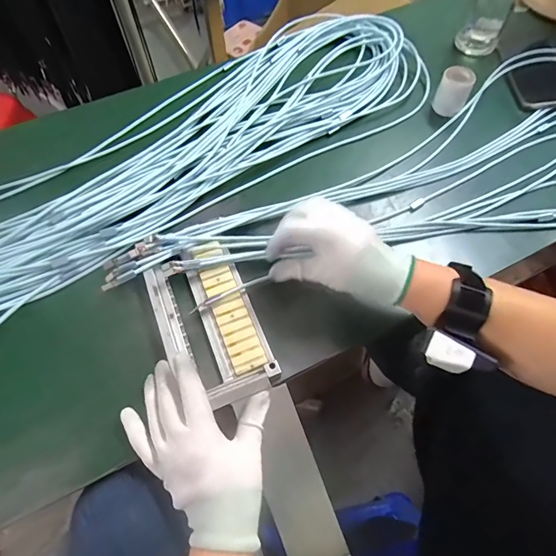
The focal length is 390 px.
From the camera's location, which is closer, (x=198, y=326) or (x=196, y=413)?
(x=196, y=413)

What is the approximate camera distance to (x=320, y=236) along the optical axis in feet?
1.196

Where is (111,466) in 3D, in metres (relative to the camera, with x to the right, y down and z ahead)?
(-0.151, 0.171, 0.357)

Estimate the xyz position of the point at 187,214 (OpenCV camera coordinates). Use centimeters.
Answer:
(-11.5, -8.0, 49.9)

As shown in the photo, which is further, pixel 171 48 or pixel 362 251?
pixel 171 48

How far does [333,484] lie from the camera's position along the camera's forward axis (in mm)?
968

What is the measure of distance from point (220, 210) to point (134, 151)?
0.169 metres

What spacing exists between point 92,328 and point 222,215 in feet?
0.666

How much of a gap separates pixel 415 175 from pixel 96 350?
0.434 meters

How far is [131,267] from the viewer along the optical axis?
436mm

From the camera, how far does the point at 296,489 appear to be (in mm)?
374

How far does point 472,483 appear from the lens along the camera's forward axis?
1.438ft

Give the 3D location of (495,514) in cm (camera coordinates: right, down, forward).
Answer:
(23.6, 25.6, 42.5)

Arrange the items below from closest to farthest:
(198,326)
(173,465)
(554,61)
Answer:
(173,465) < (198,326) < (554,61)

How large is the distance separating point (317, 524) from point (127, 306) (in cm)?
29.1

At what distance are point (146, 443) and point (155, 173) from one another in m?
0.330

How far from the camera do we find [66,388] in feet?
1.200

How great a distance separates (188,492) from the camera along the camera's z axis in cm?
32.3

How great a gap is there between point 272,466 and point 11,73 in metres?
1.530

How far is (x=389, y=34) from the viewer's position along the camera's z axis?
0.614m

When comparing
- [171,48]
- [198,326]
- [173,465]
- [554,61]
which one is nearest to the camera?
[173,465]

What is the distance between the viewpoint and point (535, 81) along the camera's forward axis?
0.641m

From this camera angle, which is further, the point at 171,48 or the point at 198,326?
the point at 171,48
